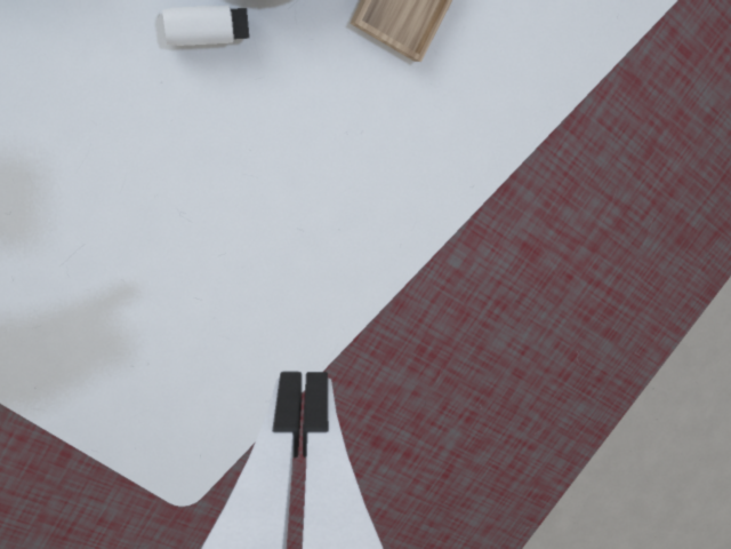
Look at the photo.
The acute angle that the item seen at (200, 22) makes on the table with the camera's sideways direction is 2 degrees.
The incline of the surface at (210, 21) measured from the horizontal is 4 degrees.
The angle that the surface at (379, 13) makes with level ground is 0 degrees.
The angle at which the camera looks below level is 65 degrees.
